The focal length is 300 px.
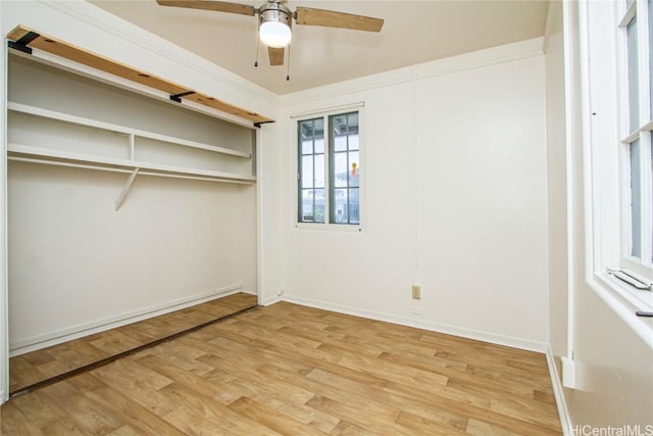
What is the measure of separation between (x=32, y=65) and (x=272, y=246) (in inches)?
104

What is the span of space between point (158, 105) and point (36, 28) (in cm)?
132

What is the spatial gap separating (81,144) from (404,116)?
116 inches

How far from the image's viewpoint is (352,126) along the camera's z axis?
3396mm

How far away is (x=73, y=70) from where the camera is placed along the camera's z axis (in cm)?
201

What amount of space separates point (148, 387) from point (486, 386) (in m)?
2.17

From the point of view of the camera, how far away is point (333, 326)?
3.03 metres

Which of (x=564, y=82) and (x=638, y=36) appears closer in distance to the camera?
(x=638, y=36)

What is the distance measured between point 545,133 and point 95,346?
406cm

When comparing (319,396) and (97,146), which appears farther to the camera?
(97,146)

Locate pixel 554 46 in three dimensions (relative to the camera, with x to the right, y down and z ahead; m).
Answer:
(1.44, -1.08, 1.92)

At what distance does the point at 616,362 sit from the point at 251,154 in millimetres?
3746

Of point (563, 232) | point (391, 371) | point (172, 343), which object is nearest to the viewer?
point (563, 232)

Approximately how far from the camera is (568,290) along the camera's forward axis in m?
1.56

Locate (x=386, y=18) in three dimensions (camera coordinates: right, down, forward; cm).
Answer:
(45, -150, 229)

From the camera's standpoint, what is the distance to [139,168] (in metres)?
2.68

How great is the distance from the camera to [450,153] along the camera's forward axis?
9.27 feet

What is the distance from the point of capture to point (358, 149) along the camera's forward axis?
3334mm

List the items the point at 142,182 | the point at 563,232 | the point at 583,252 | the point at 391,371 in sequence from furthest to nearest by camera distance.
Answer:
the point at 142,182 → the point at 391,371 → the point at 563,232 → the point at 583,252

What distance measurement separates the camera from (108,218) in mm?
2877

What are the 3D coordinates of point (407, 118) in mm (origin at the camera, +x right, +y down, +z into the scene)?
(806, -983, 3027)

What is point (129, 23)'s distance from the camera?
7.66ft

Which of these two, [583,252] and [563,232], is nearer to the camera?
[583,252]
